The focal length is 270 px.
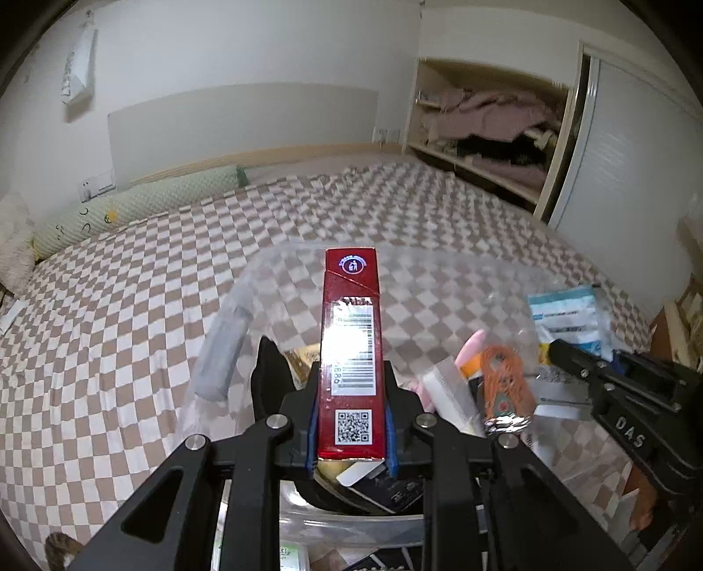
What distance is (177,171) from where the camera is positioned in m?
0.78

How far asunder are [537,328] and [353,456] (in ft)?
0.54

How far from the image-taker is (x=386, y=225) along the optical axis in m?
0.73

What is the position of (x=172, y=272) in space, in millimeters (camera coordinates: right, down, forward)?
(-399, -66, 519)

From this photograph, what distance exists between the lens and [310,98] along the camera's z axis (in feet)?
2.90

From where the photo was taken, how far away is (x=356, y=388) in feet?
0.29

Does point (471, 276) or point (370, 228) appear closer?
point (471, 276)

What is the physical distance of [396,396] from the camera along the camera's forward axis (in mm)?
91

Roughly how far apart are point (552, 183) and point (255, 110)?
116.7 centimetres

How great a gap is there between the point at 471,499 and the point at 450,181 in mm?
1213

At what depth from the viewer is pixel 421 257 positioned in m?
0.28

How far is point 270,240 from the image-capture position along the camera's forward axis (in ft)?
2.07

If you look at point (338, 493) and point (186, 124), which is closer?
point (338, 493)

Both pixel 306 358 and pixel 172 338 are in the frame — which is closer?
pixel 306 358

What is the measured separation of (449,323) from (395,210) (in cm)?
46.1

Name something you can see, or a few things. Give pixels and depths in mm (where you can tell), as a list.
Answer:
- clear plastic container (439,272)
- red cigarette box (351,347): 96 mm
- green bolster (132,210): 654 mm

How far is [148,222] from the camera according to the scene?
0.66 metres

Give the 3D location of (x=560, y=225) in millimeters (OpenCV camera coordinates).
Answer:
(841, -300, 796)
